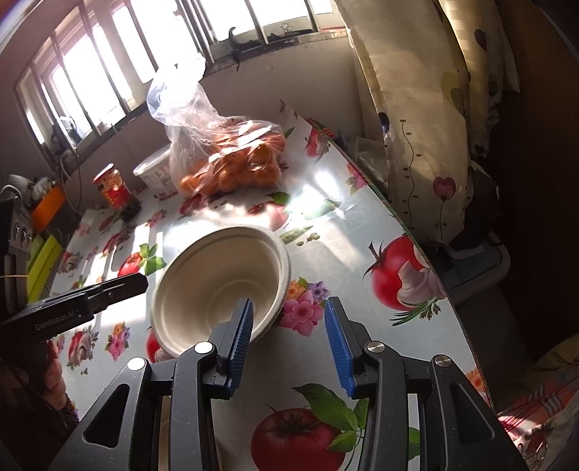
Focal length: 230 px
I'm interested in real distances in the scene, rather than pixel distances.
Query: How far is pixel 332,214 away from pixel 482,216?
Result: 17.0 inches
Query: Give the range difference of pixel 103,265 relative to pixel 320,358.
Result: 7.9 inches
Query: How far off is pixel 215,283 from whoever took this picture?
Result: 8.8 inches
